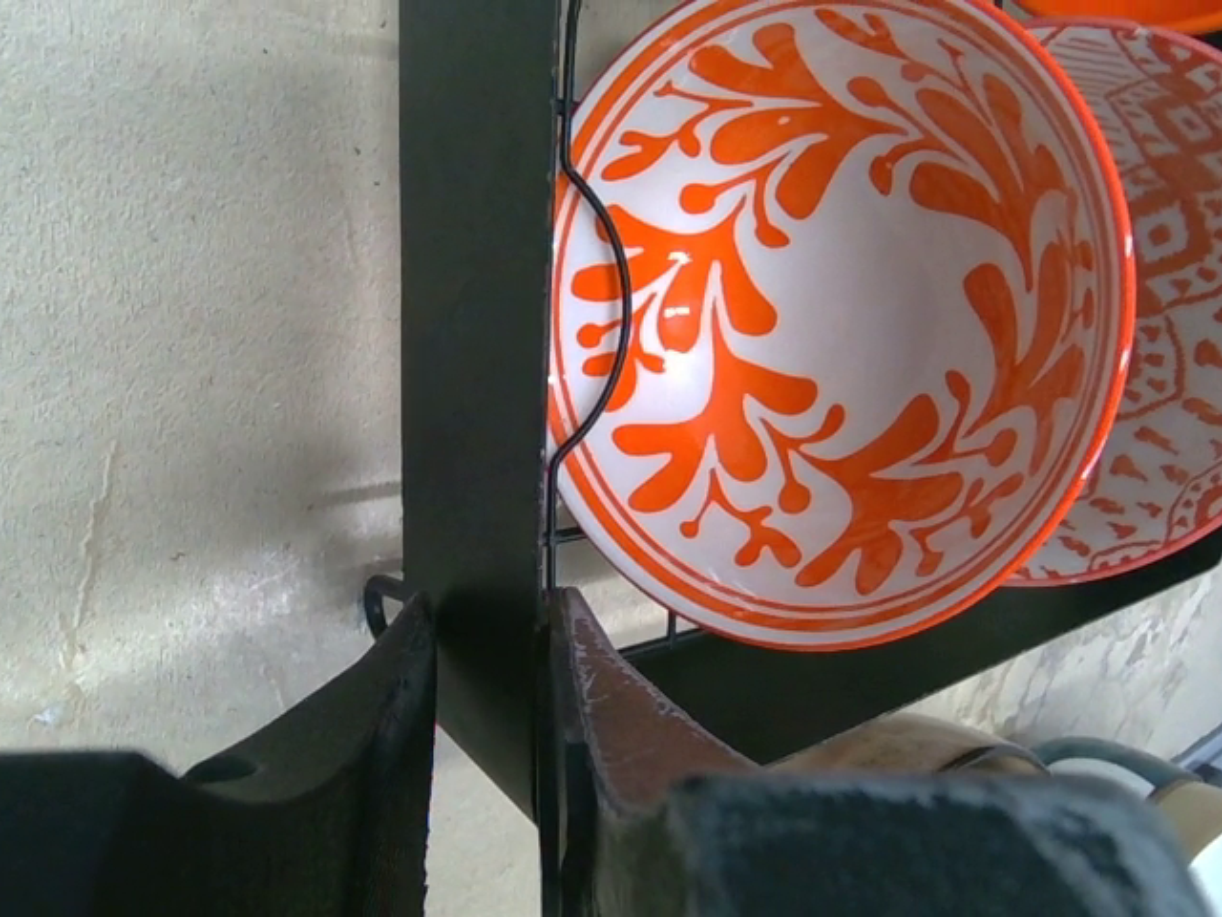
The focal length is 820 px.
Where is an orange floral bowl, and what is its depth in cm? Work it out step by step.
Position in the image: (842, 161)
Edges: (633, 315), (1131, 334)
Size in the image = √((1131 - 633)² + (334 - 315)²) = 498 px
True size ≈ 9.1 cm
Depth = focal length · true size / size in the image = 820 · 9.1 / 498 = 15.0 cm
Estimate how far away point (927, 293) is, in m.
0.166
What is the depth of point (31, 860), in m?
0.033
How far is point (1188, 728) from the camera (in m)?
0.502
